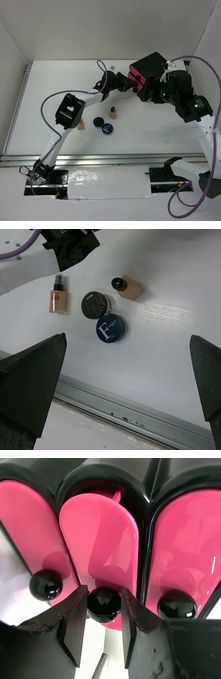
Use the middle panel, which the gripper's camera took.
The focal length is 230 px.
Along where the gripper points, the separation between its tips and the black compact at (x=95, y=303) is 24.6 cm.
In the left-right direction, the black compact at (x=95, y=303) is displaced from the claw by 8.4 cm left.
